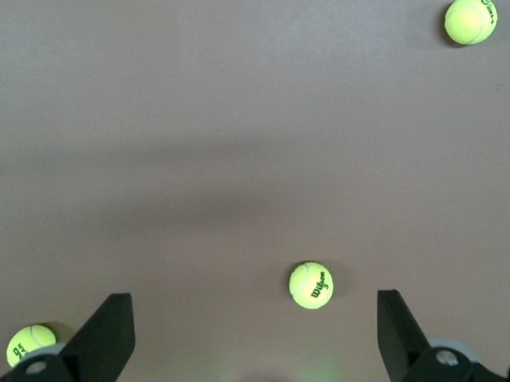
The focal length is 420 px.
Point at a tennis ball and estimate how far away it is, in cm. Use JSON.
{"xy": [471, 13], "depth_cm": 54.7}
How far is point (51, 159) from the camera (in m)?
0.645
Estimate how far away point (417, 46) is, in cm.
61.2
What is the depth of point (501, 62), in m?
0.616
